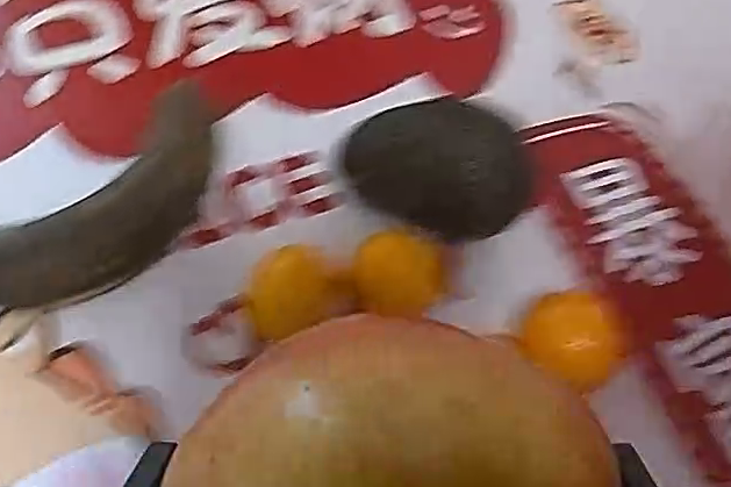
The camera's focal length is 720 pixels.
**Question:** Which direction, right or left, is a sideways-moving arm going if it passes over the dark avocado before the dark banana?
[A] right
[B] left
**Answer:** [B] left

**Question:** Sorting the image centre and the dark banana by x descending, which comes first, the centre or the object?
[A] the centre
[B] the object
**Answer:** [A] the centre

